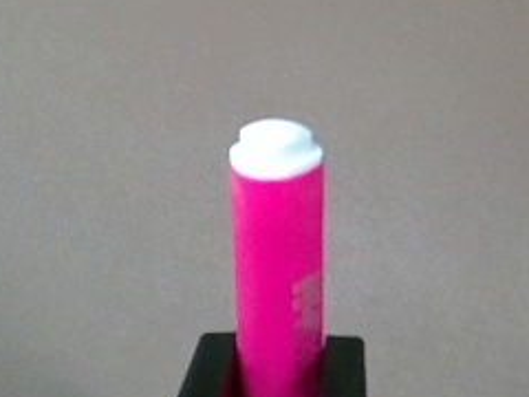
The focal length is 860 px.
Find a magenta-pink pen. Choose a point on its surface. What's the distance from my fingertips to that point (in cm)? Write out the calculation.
Where the fingertips would meet: pixel (286, 391), depth ≈ 16.4 cm
Magenta-pink pen: pixel (276, 159), depth ≈ 12.8 cm
Ahead = object depth − fingertip depth = 12.8 − 16.4 = -3.6 cm
Right of the fingertips ≈ 0.1 cm
Down from the fingertips ≈ -4.8 cm
Straight-line distance = √(ahead² + right² + down²) = √((-3.6)² + 0.1² + (-4.8)²) = 6.0 cm
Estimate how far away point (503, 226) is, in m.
0.298
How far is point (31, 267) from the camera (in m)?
0.306
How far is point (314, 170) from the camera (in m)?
0.129
